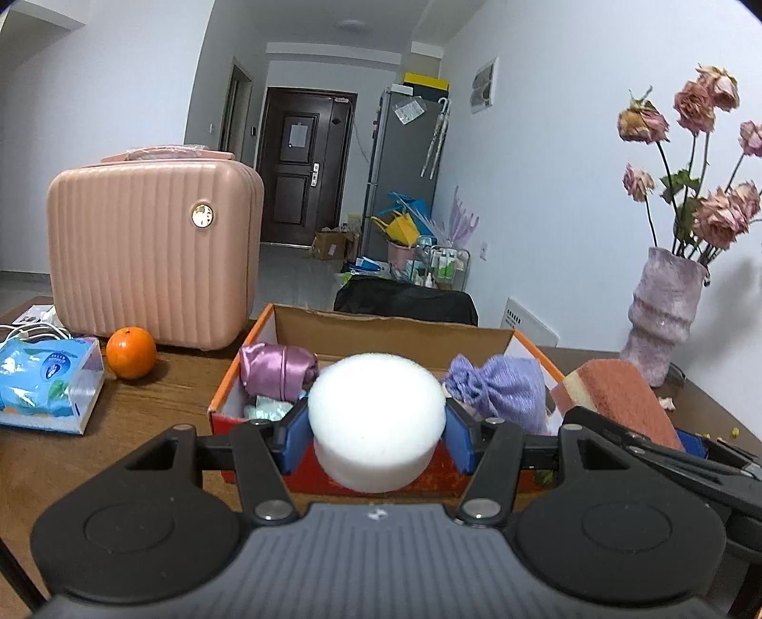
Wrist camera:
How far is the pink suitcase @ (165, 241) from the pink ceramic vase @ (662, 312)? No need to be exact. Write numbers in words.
Seventy-three centimetres
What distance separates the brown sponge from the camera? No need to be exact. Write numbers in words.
Fifteen centimetres
